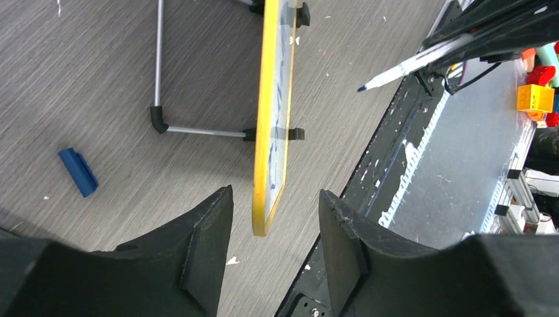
In 3D, how far are the fingertips from the marker, in cm? Round it.
Answer: 15
Is the thin metal rod @ <159, 49> less than 9 centimeters away from the gripper tips or not? Answer yes or no.
Answer: no
